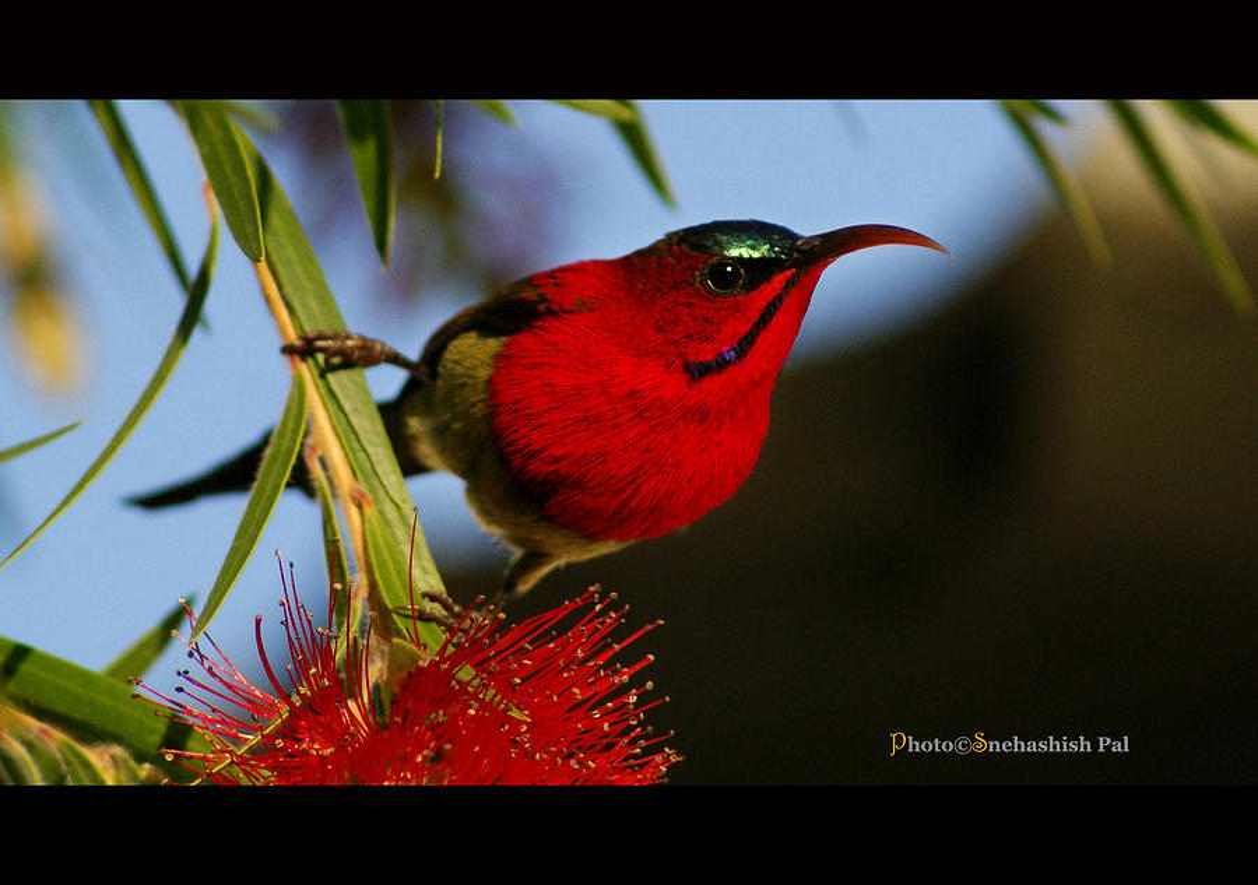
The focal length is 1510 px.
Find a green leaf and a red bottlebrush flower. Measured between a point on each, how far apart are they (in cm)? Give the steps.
Green leaf: at (345, 399), depth ≈ 18.4 cm
Red bottlebrush flower: at (432, 708), depth ≈ 16.7 cm
Offset across the image ≈ 3.7 cm
Depth offset = 18.4 − 16.7 = 1.7 cm
Total distance = √(offset across the image² + depth offset²) = √(3.7² + 1.7²) = 4.1 cm
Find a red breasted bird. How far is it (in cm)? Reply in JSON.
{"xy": [598, 389], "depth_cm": 18.8}
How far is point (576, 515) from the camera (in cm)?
19.4
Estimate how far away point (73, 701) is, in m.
0.175
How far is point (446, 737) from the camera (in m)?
0.166
